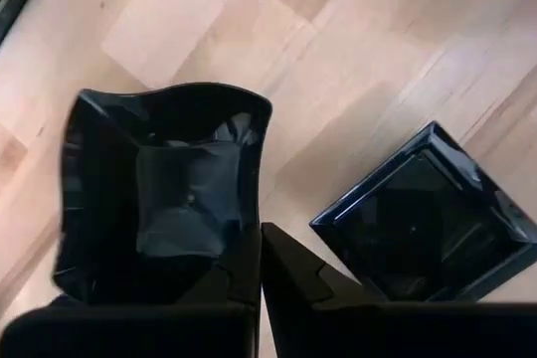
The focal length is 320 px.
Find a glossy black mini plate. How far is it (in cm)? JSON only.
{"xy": [433, 238], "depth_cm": 13.0}
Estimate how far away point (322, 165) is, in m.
0.146
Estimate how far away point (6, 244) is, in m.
0.181
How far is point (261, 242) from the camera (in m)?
0.088
